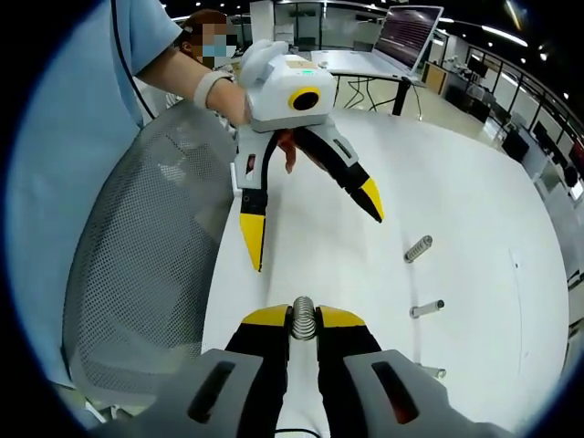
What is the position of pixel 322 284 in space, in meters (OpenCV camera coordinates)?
(0.027, 0.074, 0.226)

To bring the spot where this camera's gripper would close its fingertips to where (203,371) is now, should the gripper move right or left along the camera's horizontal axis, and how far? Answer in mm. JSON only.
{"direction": "left", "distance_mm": 35}

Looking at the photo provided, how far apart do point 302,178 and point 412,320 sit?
27.5 centimetres

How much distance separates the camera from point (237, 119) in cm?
17.1

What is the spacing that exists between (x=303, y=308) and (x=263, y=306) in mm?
117

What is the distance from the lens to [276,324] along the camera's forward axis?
0.084 meters

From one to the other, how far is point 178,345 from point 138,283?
102mm

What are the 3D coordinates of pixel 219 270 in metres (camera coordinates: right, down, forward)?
(-0.108, 0.064, 0.239)

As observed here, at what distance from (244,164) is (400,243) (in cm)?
22.9

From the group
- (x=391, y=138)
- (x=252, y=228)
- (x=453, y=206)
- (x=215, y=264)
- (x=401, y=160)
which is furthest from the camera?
(x=391, y=138)

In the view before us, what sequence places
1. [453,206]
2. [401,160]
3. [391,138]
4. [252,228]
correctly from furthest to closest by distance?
[391,138] > [401,160] > [453,206] > [252,228]

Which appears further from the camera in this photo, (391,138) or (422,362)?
(391,138)

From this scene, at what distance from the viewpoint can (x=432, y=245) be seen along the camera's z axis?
0.809 ft

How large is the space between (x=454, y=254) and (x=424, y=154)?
0.253 metres

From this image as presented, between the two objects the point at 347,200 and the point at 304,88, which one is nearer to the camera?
the point at 304,88

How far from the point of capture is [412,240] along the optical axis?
0.253m

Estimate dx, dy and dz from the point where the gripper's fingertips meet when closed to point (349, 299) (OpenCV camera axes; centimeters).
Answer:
(5.5, 3.0, 8.9)

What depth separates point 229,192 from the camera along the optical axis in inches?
12.42

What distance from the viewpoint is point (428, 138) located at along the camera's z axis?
1.354ft

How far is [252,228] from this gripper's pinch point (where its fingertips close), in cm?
7.7

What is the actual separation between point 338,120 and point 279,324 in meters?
0.477

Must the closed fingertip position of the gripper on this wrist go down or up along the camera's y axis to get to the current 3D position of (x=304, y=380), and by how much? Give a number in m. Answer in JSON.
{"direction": "down", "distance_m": 0.113}

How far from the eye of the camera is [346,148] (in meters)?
0.193

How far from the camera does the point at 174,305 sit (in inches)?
7.88

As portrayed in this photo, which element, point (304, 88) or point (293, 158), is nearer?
point (304, 88)

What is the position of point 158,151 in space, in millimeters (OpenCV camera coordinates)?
(-194, -97, 199)

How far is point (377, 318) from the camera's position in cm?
19.9
